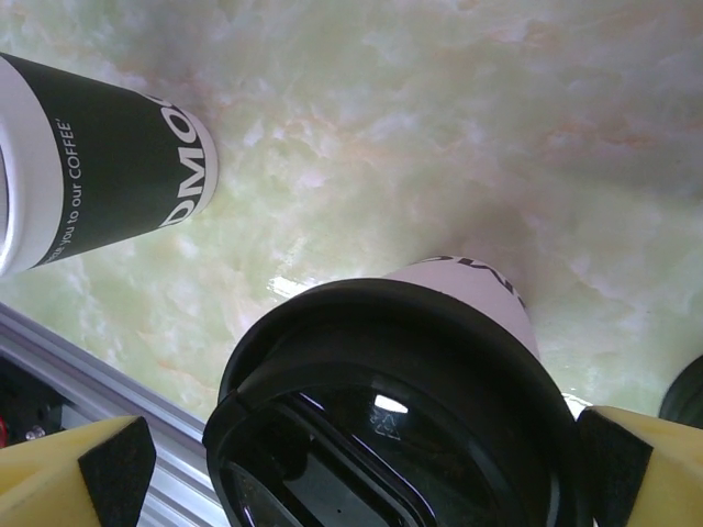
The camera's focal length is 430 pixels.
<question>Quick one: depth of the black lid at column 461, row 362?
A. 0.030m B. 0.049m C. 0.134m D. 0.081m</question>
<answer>D. 0.081m</answer>
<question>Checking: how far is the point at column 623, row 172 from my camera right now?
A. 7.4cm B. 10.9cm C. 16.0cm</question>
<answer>C. 16.0cm</answer>
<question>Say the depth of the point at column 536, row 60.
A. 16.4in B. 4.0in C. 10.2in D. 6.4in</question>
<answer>D. 6.4in</answer>
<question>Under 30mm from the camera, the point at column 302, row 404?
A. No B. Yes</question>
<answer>A. No</answer>
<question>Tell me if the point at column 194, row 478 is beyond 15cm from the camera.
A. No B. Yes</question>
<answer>B. Yes</answer>
